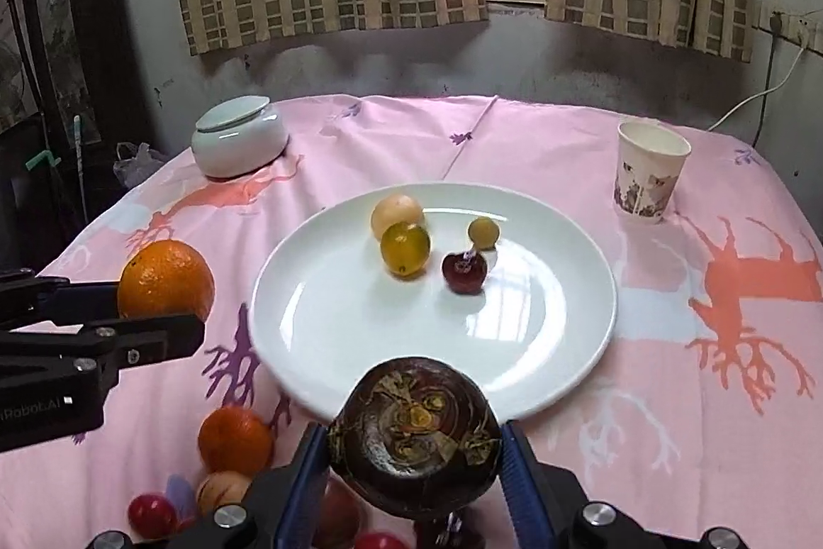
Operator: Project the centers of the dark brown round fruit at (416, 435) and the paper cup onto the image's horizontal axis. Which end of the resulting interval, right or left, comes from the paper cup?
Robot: right
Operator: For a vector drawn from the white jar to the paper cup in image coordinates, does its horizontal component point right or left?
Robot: right
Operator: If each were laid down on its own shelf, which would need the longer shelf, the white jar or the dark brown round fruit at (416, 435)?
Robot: the white jar
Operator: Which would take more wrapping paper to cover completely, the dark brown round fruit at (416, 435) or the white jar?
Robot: the white jar
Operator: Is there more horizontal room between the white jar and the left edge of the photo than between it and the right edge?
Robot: no
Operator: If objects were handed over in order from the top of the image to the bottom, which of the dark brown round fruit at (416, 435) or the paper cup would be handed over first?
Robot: the paper cup
